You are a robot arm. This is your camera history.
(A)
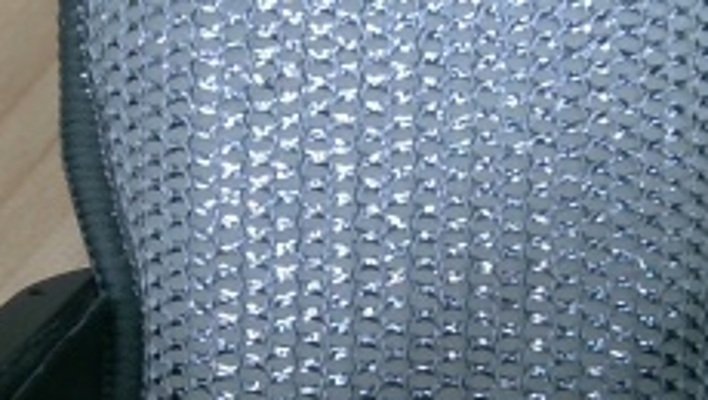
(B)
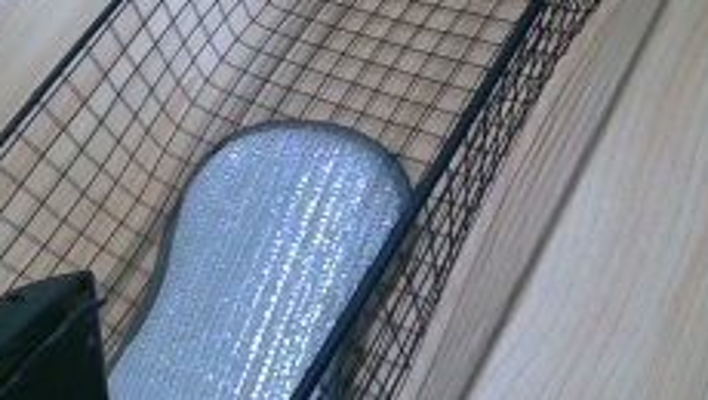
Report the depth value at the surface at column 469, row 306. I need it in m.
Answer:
0.237
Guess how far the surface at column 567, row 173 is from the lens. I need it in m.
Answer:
0.256
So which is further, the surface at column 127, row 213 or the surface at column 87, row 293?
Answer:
surface at column 127, row 213
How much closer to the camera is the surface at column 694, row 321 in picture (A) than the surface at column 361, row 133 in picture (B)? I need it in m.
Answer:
0.187
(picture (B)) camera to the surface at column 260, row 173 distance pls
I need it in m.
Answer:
0.263
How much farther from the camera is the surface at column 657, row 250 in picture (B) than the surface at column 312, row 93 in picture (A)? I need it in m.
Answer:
0.154
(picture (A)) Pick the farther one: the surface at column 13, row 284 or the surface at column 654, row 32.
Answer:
surface at column 13, row 284
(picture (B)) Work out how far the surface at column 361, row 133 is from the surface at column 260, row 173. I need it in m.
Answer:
0.043
